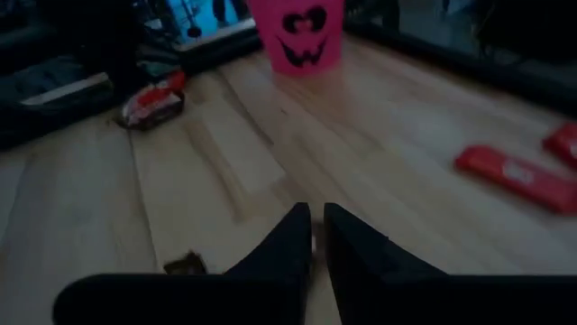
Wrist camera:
Input: As seen from the camera, a string stretched from the gripper to the red candy bar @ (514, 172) would run in which direction, right or left?
[1] left
[2] right
Output: [2] right
Input: In a vertically flipped version of this photo, is the red candy bar on the left or right?
[1] right
[2] left
Output: [1] right
